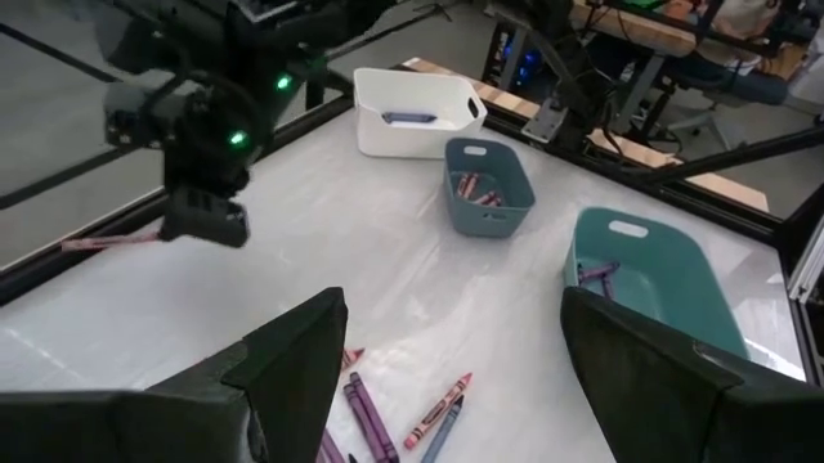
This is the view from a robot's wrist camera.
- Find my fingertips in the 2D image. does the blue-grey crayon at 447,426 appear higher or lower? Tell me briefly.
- The blue-grey crayon at 447,426 is lower in the 2D image.
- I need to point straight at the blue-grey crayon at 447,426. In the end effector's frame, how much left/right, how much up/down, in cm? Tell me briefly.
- Move 1.7 cm right and 22.3 cm down.
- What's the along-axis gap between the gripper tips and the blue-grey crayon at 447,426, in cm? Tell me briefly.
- Around 18.5 cm forward.
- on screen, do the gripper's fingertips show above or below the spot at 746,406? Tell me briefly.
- In the picture, the gripper's fingertips are above the spot at 746,406.
